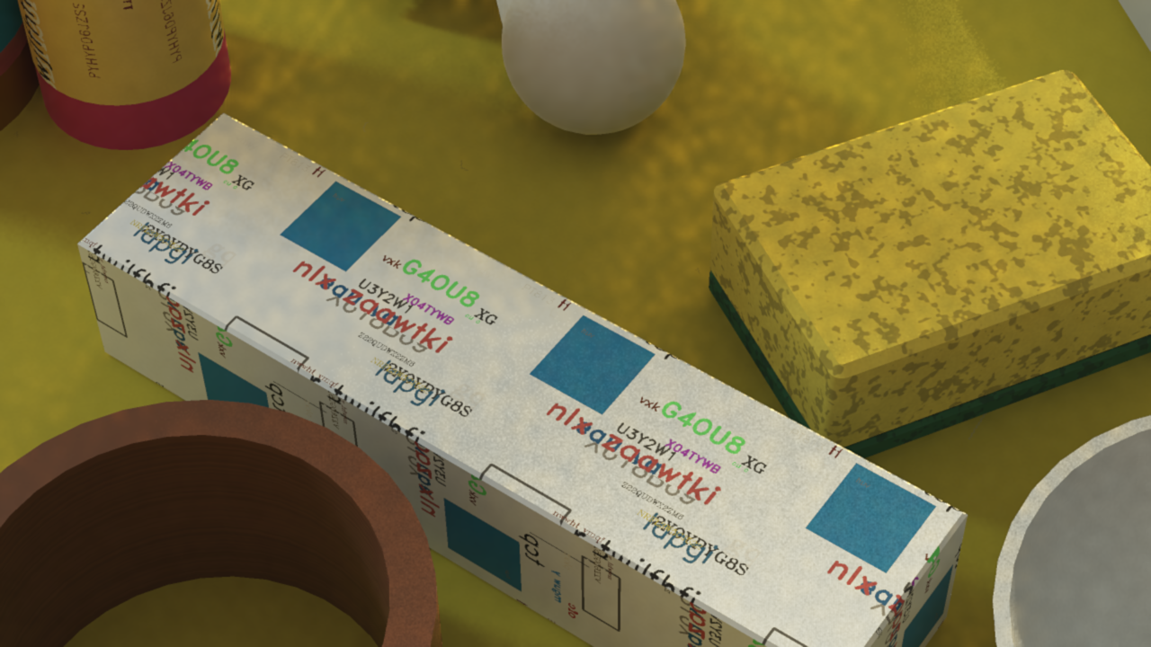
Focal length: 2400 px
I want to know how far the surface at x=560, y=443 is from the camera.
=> About 18.1 inches.
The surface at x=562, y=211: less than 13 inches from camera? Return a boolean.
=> False
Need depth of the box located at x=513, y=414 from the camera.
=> About 18.3 inches.
